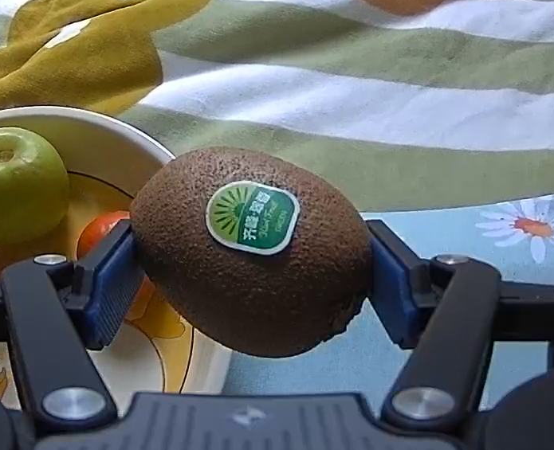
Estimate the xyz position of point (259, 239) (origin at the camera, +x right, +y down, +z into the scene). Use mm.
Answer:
(-3, 3, 118)

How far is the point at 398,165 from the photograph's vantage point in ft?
1.613

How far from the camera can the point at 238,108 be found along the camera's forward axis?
52.6cm

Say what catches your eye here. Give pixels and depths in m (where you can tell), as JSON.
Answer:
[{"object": "bowl", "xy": [151, 151]}, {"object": "brown kiwi", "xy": [251, 251], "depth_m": 0.118}]

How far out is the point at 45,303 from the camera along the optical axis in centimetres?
8.6

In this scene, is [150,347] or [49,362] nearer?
[49,362]

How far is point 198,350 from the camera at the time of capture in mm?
214

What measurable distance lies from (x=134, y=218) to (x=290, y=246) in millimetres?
37

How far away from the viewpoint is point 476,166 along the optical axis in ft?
1.576

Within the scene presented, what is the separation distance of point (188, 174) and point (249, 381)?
0.132 meters

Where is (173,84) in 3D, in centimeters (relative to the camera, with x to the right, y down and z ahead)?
(-9.7, -13.0, 54.0)

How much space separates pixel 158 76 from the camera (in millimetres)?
543

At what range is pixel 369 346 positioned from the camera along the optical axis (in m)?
0.239

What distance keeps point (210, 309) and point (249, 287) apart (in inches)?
0.41

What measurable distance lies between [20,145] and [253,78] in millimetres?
335

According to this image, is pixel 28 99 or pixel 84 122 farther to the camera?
pixel 28 99

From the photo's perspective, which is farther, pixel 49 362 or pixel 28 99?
pixel 28 99

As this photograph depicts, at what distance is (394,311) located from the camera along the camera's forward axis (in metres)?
0.108
